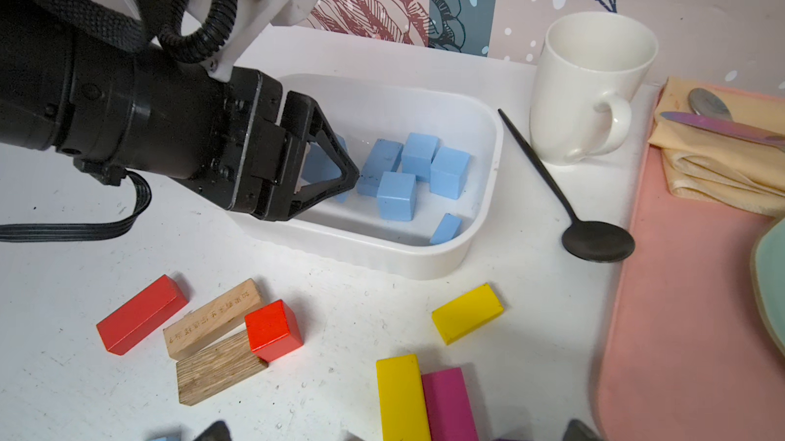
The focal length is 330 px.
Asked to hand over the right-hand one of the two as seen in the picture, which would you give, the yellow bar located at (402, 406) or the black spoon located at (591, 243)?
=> the black spoon
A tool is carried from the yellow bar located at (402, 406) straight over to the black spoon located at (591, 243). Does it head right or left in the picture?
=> right
